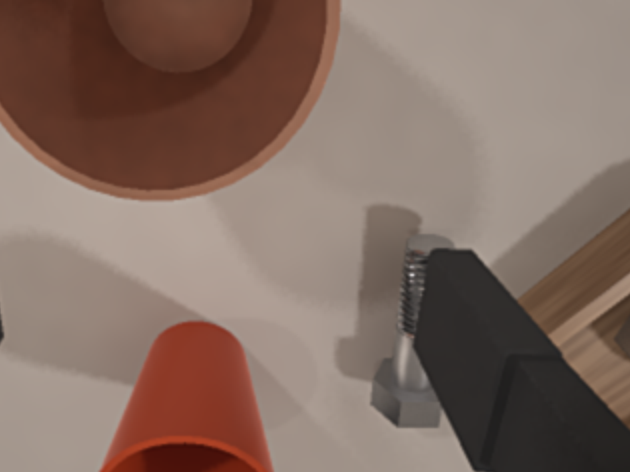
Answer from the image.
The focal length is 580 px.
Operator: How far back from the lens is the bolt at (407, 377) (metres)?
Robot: 0.273 m.
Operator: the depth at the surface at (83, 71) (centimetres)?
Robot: Around 17.4 cm.
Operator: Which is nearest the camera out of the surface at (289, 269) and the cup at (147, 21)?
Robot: The closer one is the cup at (147, 21).
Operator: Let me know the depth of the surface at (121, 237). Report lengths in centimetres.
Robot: 24.9 cm or so.
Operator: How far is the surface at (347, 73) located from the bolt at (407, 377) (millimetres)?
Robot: 136 mm
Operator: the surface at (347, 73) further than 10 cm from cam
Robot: yes
